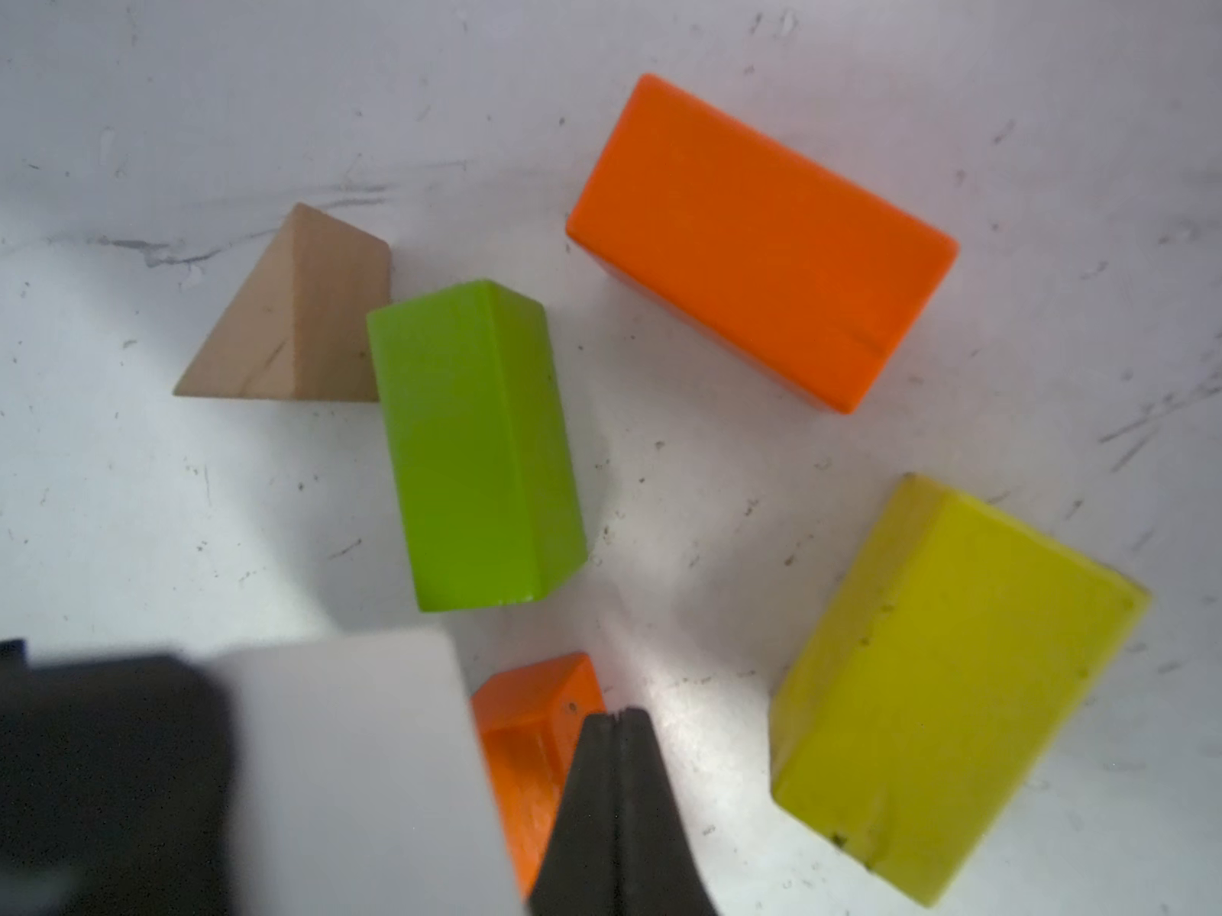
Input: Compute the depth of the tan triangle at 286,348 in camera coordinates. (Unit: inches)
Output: Close to 4.6 inches.
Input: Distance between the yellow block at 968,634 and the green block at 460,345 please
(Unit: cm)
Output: It comes to 10.3 centimeters.
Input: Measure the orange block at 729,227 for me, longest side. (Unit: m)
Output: around 0.061 meters
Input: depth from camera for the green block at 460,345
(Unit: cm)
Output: It's roughly 10.3 centimeters from the lens.
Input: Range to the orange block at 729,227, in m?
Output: The camera is 0.091 meters from the orange block at 729,227.
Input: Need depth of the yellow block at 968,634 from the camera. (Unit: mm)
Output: I'd say 84 millimeters.
